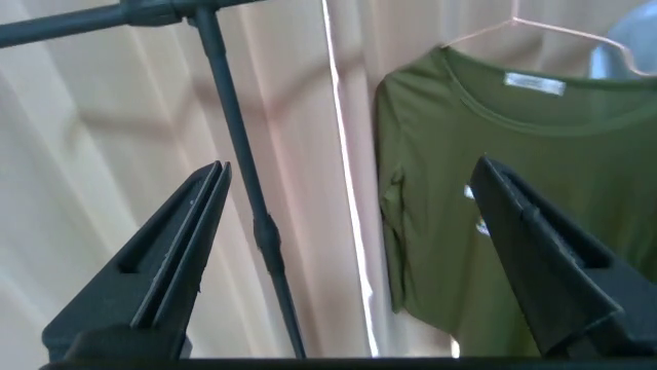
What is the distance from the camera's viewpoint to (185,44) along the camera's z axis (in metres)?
0.43

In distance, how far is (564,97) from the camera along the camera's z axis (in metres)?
0.29

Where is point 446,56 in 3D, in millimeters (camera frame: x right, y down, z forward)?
(133, -143, 367)

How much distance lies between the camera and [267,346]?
28.81 inches

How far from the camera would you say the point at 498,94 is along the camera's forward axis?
0.34 meters

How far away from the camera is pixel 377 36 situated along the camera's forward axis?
46.6cm

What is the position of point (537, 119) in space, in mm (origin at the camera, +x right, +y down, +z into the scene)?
(204, -63, 318)

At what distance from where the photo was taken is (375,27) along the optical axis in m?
0.46

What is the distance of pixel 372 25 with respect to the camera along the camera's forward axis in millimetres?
458

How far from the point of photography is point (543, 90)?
0.31m

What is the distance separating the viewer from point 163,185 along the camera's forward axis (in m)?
0.51
